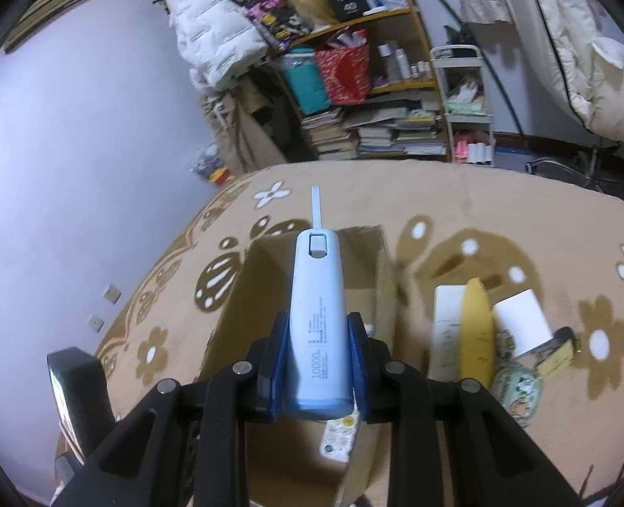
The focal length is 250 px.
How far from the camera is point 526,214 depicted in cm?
26.2

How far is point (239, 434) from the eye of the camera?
0.052 m

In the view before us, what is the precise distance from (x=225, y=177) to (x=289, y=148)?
0.392 metres

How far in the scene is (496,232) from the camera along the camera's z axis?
0.269 meters

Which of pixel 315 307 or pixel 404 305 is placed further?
pixel 404 305

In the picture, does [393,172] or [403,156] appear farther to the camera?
[403,156]

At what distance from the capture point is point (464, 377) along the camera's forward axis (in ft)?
0.557

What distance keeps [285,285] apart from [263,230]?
0.590 ft

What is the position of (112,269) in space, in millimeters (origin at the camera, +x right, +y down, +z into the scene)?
(-1060, 81, 1034)

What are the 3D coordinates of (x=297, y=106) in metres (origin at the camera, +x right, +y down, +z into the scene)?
(-0.070, -0.699, 1.061)

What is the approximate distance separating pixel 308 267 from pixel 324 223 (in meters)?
0.298

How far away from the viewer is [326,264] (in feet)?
0.411

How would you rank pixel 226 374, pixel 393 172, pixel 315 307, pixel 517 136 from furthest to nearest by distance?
pixel 517 136, pixel 393 172, pixel 315 307, pixel 226 374

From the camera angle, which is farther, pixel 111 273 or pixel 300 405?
pixel 111 273

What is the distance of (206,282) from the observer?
1.446ft

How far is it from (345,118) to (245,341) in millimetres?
1136

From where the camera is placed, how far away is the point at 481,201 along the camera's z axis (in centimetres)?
31.2

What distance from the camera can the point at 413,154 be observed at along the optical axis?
3.313ft

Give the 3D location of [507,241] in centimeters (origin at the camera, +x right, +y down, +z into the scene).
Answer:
(24.9, -1.6, 25.2)

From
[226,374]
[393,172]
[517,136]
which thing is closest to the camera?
[226,374]

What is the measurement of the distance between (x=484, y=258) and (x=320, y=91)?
98.4 cm

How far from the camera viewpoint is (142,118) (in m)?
0.983

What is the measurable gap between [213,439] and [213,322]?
0.363 metres
